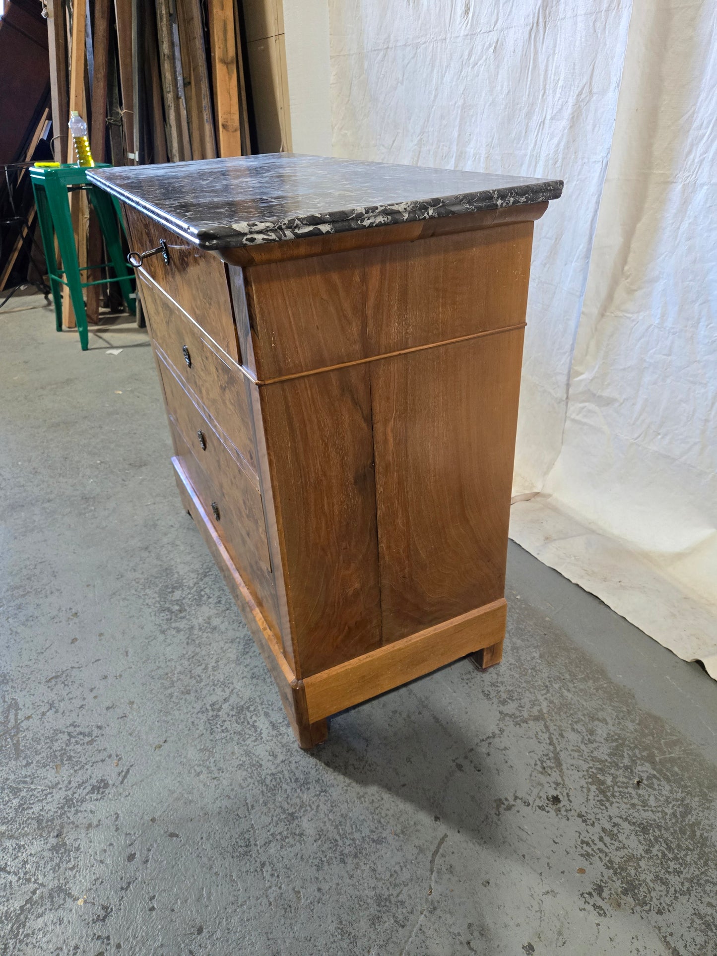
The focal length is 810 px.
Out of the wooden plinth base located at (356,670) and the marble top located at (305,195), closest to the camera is the marble top.
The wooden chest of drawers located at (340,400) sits 1.44 meters from the camera.
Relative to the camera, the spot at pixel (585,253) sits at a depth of 2.23 meters.
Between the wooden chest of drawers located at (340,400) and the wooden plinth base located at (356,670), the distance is 0.62 meters.
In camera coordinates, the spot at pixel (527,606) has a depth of 2.17 meters.
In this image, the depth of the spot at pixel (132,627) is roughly 2.15 meters.
